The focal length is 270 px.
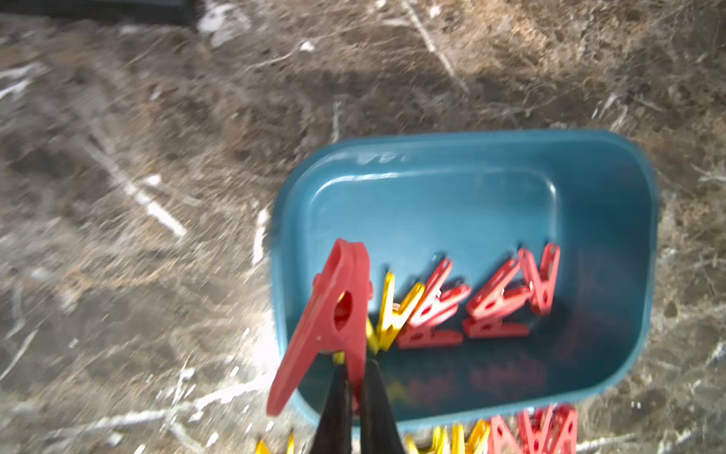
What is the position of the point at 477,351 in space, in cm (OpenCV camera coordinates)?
(9.0, 9.3, 22.6)

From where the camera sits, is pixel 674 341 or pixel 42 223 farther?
pixel 674 341

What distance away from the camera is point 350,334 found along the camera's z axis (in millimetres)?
76

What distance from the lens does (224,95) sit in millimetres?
188

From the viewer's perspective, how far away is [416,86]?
21.3 centimetres

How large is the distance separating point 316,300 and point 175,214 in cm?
17.5

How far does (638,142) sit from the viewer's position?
0.839ft

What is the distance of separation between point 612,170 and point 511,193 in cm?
6.2

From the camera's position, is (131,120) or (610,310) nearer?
(131,120)

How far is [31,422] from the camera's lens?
193 mm

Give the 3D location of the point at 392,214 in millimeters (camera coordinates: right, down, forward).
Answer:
(23, -9, 219)

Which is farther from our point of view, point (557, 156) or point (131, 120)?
point (557, 156)

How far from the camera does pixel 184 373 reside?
0.685 ft

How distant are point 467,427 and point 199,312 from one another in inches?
9.98

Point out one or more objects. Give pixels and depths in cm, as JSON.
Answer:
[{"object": "red clothespin", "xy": [333, 315], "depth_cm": 7.5}]

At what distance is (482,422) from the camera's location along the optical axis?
25.8cm

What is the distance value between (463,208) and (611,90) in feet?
0.54

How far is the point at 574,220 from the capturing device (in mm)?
240
